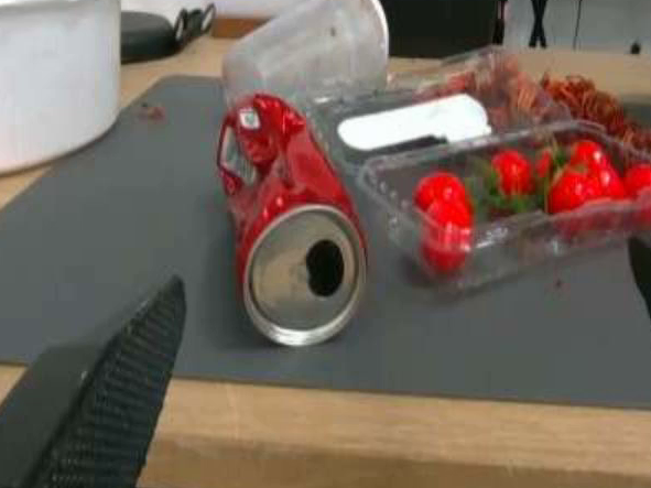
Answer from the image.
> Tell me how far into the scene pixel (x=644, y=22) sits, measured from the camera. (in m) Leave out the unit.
2.685
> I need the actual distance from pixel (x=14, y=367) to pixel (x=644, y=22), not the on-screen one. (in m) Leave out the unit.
3.176
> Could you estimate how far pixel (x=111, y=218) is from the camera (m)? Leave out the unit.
0.335
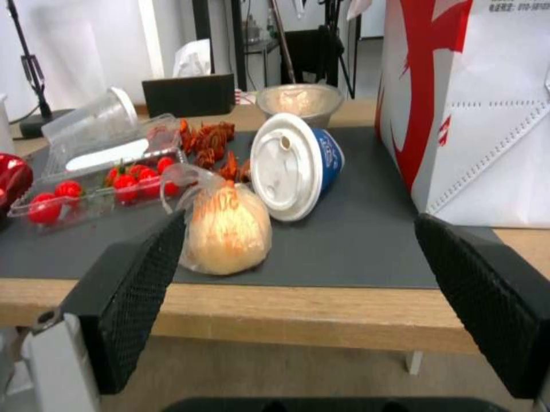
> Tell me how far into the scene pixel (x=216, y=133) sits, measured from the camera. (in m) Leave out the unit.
0.508
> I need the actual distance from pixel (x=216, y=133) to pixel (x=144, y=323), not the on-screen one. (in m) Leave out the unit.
0.448
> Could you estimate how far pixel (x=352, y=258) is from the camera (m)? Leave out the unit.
0.268
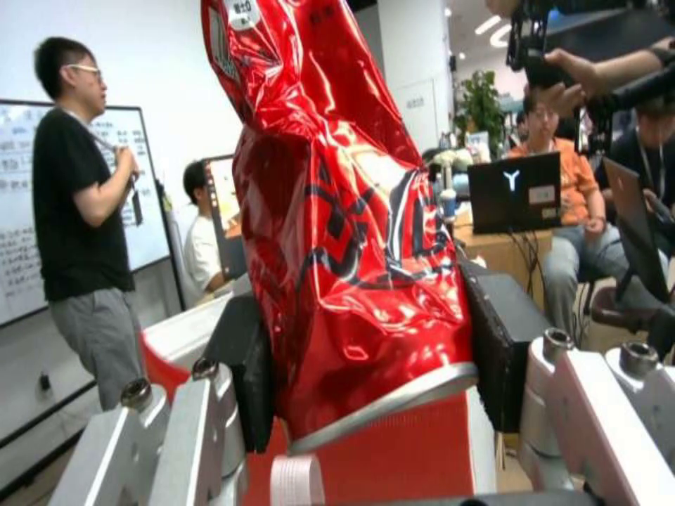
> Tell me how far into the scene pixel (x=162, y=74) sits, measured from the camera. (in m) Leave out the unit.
2.897
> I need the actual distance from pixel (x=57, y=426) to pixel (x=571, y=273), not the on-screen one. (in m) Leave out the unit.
3.122
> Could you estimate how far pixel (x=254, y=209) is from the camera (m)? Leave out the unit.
0.105
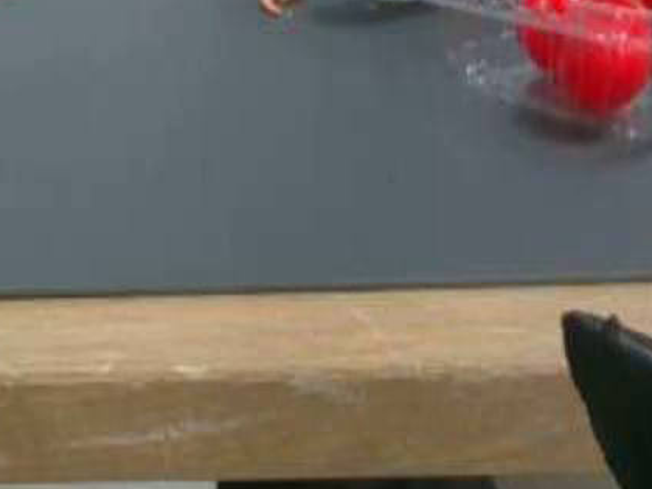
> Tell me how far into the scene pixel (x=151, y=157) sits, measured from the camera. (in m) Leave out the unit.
0.234
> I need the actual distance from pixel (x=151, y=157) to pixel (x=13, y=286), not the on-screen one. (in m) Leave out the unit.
0.072
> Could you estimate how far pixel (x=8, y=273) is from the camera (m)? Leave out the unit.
0.176
